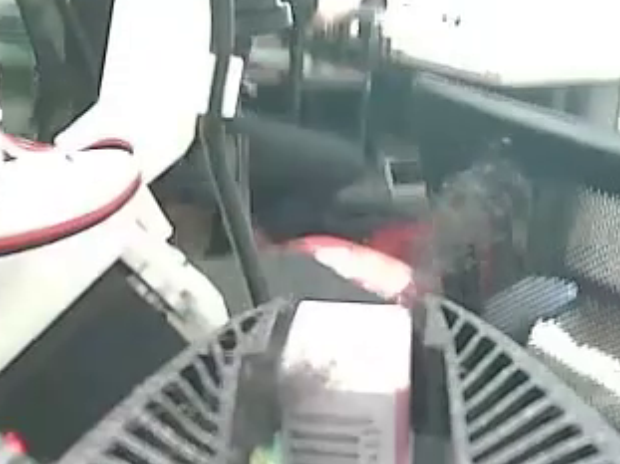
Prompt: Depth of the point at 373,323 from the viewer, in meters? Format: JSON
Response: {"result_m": 0.126}

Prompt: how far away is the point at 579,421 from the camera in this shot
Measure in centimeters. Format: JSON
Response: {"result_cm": 9.7}

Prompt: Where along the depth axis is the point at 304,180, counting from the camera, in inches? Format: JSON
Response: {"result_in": 71.9}

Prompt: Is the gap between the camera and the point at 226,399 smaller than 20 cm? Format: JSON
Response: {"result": true}

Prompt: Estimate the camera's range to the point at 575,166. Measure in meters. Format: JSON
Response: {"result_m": 0.598}

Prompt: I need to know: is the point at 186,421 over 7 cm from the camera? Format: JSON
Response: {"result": true}

